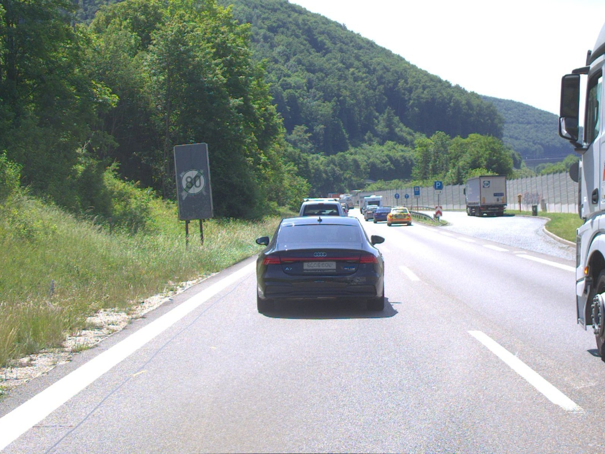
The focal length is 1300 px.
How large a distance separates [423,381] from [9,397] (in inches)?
143

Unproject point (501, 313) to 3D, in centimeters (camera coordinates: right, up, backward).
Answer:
(294, -127, -1917)

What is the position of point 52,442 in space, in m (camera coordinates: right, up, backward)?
(-1.66, -1.42, -8.57)

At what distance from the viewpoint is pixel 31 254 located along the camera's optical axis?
86.6 feet

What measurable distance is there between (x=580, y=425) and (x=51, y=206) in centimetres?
2846

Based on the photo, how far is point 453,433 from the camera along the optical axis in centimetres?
891

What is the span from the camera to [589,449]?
8.33 metres

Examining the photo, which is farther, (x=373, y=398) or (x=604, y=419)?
(x=373, y=398)

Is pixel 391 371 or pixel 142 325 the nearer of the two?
pixel 391 371

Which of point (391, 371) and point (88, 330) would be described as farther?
point (88, 330)

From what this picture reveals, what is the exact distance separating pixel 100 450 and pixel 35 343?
645 centimetres

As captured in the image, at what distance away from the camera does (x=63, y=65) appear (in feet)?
154

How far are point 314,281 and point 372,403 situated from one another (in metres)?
7.68

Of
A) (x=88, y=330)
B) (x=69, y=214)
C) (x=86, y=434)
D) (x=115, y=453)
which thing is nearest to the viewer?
(x=115, y=453)

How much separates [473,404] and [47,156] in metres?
32.7

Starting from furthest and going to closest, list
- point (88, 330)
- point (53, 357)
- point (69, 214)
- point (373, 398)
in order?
point (69, 214)
point (88, 330)
point (53, 357)
point (373, 398)

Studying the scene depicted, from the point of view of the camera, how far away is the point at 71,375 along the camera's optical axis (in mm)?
12088

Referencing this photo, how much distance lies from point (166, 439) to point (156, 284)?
18777 millimetres

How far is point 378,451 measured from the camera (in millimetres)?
8285

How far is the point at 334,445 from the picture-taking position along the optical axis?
27.6 feet

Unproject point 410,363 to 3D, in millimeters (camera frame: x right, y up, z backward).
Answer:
(1077, -1348, -12904)

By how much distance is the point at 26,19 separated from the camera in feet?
146

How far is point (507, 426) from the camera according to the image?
9.14 metres
